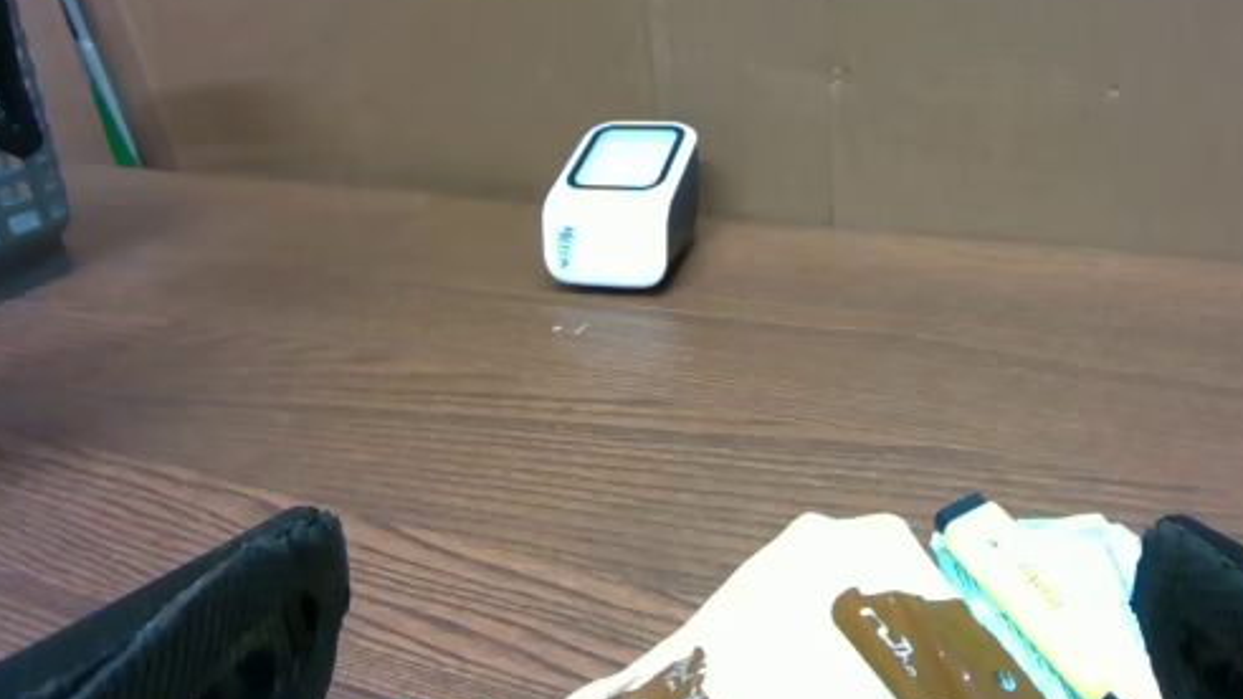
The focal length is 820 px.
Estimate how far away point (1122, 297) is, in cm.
53.1
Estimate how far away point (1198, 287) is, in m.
0.54
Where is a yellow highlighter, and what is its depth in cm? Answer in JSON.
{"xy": [1099, 662], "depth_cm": 25.4}
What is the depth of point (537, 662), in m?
0.30
